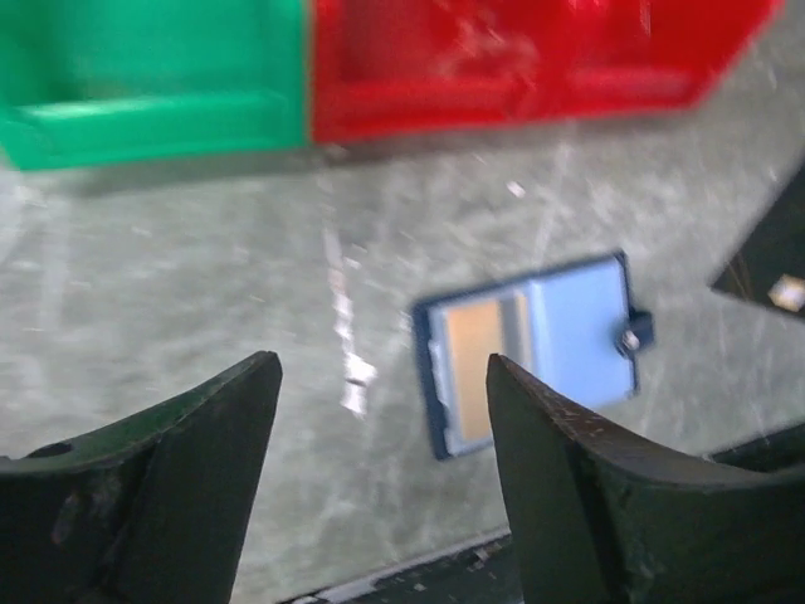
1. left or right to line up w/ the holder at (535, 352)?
Hmm, right.
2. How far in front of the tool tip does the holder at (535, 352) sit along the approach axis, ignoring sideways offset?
10.1 centimetres forward.
